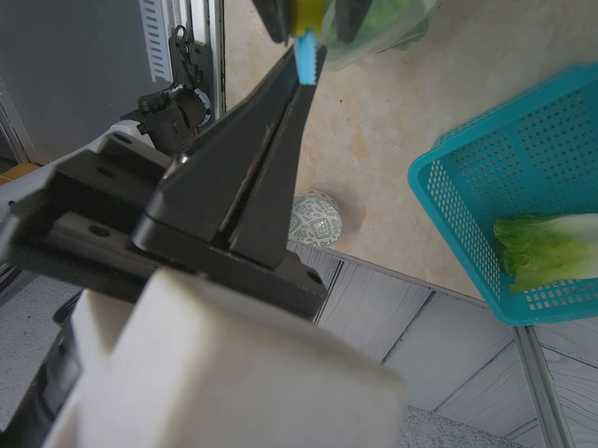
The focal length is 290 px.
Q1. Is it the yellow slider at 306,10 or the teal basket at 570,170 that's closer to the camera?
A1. yellow slider

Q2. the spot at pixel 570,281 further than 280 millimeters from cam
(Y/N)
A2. Y

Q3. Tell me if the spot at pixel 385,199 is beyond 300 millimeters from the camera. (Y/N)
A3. Y

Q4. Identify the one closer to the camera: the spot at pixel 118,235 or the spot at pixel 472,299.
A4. spot at pixel 118,235

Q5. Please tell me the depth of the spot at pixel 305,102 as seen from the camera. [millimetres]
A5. 99

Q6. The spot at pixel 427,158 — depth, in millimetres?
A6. 331

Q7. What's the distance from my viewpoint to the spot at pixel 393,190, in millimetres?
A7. 484

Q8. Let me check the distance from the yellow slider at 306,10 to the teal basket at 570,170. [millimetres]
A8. 479

